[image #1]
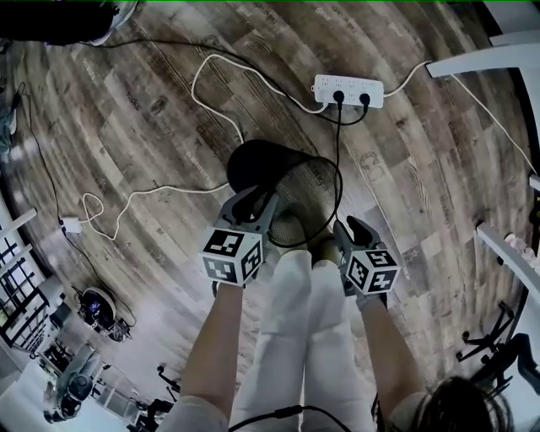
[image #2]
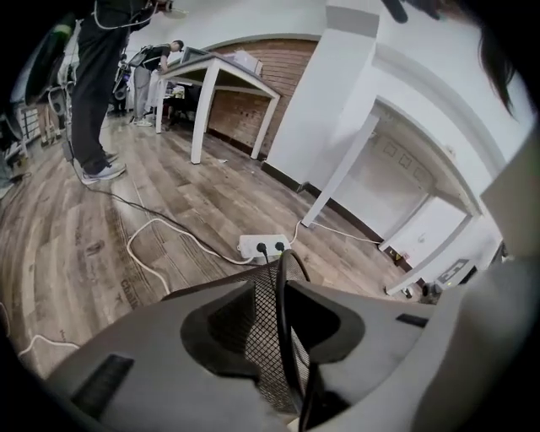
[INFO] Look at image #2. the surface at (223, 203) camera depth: 654 millimetres
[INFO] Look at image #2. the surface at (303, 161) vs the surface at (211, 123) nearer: The surface at (303, 161)
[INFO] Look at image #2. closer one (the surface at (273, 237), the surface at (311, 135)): The surface at (273, 237)
